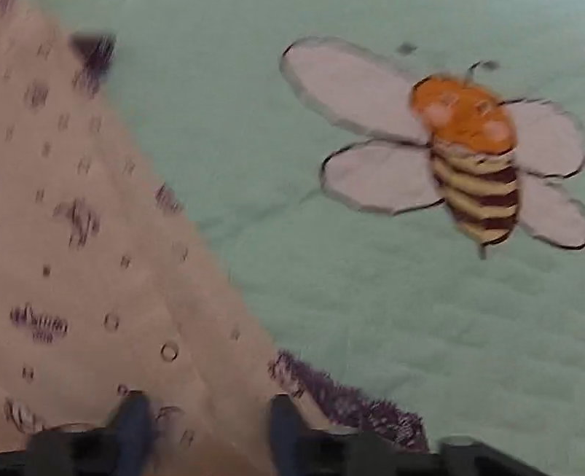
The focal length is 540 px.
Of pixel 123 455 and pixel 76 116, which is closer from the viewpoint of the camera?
pixel 123 455

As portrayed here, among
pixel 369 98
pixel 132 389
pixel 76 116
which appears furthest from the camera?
pixel 369 98

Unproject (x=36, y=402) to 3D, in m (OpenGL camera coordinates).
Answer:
(-0.070, -0.045, -0.134)

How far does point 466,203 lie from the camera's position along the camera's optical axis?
0.813 ft

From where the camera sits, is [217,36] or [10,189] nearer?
[10,189]

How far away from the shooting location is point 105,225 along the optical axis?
0.594ft

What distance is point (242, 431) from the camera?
0.465ft

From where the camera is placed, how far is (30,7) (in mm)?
242

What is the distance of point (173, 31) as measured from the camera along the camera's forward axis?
26.6cm

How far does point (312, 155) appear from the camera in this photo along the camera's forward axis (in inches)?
9.44

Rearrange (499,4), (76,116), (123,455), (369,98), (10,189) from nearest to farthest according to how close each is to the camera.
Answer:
(123,455) < (10,189) < (76,116) < (369,98) < (499,4)

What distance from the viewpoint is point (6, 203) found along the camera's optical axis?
178 mm

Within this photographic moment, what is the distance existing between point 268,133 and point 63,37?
0.111 meters

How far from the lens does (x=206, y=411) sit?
144 millimetres

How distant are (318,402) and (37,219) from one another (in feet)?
0.377

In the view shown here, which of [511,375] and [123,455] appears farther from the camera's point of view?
[511,375]

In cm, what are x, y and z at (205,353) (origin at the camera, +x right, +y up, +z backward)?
(-2.5, -3.4, -15.4)

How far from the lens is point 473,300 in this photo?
0.721 ft

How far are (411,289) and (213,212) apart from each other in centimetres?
8.4

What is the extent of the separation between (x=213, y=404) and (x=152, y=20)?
0.695 feet

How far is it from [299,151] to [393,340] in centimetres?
9.2

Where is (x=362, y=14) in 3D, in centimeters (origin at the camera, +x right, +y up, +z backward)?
(4.6, 13.7, -31.5)

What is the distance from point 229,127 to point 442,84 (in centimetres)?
13.3
